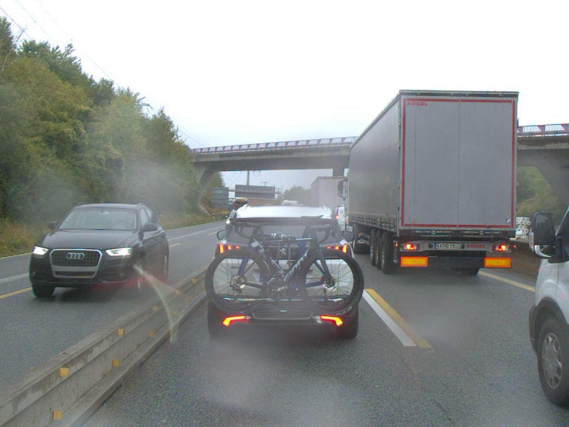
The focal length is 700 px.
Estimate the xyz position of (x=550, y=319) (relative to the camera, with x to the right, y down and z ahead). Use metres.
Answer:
(2.47, 0.94, 6.38)

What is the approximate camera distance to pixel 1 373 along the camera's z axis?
651 centimetres

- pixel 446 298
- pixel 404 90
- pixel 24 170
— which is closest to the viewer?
pixel 446 298

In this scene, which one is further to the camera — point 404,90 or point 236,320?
point 404,90

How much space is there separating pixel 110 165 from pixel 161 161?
2773cm

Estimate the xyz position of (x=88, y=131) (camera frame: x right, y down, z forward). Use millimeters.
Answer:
(-13404, -5345, 48055)

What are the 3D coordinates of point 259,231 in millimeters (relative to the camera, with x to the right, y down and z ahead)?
(-261, 187, 7390)

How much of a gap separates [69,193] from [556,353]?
34.8 meters

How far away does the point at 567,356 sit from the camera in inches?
213

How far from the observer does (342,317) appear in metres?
7.11

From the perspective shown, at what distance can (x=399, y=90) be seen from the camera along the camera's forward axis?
1453 centimetres

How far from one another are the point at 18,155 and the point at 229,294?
2592 cm

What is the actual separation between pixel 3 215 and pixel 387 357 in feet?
95.7

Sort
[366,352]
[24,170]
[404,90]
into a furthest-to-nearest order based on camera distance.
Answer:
[24,170], [404,90], [366,352]

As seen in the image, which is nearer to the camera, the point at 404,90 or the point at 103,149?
the point at 404,90

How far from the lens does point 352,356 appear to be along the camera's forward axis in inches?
280

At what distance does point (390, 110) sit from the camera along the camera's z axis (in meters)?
16.5

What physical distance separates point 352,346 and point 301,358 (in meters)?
0.55

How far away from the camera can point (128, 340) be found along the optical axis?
6495 millimetres

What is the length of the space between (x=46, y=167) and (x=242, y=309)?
33870mm

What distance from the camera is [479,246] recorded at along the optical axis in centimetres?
1468

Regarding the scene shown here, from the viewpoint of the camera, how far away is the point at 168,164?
74775 millimetres
